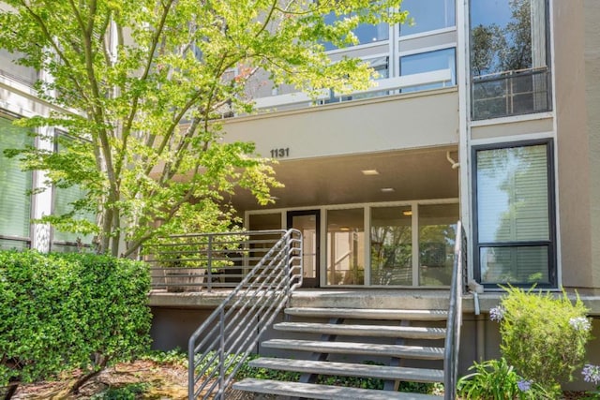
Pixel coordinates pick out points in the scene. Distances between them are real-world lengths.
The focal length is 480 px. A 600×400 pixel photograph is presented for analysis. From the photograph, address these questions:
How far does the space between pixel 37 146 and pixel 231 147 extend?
367cm

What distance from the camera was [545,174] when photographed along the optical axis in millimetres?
6062

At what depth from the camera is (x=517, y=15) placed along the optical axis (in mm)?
6578

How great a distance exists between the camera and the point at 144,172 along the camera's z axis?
262 inches

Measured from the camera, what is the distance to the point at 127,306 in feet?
18.3

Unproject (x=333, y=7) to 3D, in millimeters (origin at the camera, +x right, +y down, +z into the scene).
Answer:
(436, -2533, 6238)

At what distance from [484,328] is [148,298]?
13.8ft

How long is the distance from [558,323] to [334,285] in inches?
333

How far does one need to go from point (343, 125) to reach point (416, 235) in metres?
5.06

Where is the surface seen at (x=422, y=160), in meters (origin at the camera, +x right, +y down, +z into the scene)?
(2.08, -0.67, 8.08)

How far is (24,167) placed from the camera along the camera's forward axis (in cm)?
623

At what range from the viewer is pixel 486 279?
20.2 feet

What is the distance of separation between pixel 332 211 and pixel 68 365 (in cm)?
857

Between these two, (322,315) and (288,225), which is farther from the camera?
(288,225)

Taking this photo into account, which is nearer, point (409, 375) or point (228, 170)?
point (409, 375)

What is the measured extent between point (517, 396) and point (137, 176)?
16.7 ft

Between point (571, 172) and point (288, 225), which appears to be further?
point (288, 225)

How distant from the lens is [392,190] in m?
10.8

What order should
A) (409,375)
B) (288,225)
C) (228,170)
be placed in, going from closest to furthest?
(409,375) → (228,170) → (288,225)

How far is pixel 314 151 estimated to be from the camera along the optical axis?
25.9ft

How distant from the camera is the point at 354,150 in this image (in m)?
7.63

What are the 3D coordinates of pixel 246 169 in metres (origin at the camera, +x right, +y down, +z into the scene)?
(-0.81, -0.46, 7.12)

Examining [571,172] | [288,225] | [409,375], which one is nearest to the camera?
[409,375]
